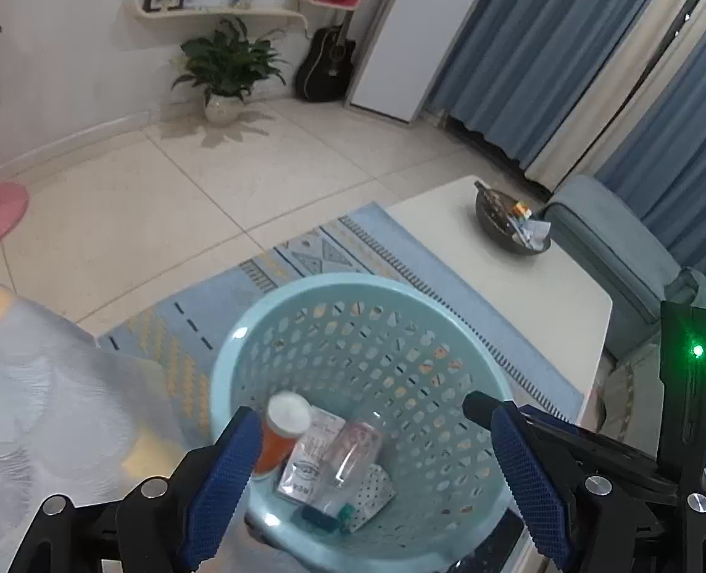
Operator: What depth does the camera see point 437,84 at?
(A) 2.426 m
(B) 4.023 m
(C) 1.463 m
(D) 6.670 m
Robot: (A) 2.426 m
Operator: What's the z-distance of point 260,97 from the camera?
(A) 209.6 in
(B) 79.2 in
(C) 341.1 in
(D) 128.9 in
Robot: (B) 79.2 in
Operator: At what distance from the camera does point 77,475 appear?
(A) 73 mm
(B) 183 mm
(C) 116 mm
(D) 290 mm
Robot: (C) 116 mm
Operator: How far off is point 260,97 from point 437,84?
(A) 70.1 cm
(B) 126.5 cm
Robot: (B) 126.5 cm
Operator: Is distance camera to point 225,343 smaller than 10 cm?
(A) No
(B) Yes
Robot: (A) No
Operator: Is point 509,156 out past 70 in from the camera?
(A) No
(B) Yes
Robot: (B) Yes
